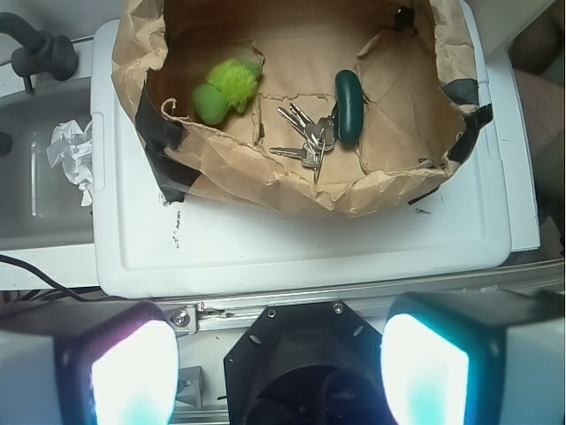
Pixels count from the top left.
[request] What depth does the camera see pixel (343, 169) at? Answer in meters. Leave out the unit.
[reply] 0.29
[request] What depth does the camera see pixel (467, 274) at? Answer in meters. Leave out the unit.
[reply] 0.29
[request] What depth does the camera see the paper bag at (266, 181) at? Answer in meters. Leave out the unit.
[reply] 0.17
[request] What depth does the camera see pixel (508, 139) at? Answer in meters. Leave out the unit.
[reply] 0.29
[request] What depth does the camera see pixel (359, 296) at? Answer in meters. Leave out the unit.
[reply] 0.28
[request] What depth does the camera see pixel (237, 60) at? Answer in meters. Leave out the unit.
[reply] 0.29
